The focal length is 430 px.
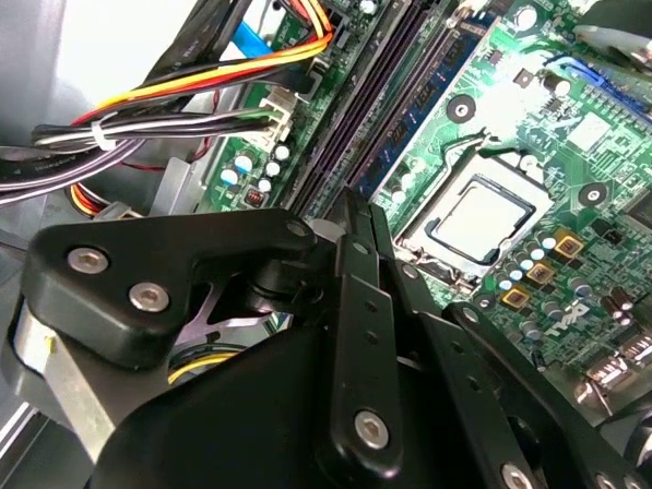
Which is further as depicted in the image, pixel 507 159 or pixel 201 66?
pixel 507 159

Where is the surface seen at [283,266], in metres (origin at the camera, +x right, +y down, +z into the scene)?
(-0.011, 0.006, 0.111)

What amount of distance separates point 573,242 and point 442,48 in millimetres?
111

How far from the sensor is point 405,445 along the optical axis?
74 mm

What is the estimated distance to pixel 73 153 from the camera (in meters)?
0.14

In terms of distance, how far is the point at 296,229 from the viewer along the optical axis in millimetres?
119

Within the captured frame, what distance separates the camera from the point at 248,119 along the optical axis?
15.5 centimetres

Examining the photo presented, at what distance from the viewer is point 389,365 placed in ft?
0.26

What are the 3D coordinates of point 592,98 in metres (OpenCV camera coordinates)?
(0.108, -0.059, 0.175)

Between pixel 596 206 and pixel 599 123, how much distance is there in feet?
0.13

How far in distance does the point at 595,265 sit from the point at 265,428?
0.21 meters

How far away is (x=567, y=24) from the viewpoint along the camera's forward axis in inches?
6.34

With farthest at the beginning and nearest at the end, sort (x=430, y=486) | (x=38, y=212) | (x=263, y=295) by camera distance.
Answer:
(x=38, y=212), (x=263, y=295), (x=430, y=486)

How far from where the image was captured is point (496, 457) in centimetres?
7.0

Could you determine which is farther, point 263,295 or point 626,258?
point 626,258

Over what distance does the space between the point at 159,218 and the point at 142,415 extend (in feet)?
0.15

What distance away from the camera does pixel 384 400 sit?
0.07m

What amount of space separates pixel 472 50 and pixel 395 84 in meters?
0.03

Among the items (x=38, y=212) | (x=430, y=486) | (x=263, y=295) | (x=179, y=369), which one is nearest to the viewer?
(x=430, y=486)

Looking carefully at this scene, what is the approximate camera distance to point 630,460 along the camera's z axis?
19.3cm

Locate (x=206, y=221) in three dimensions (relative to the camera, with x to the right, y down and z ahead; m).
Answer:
(-0.028, -0.006, 0.102)

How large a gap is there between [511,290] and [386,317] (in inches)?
5.88

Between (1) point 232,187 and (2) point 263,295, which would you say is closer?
(2) point 263,295
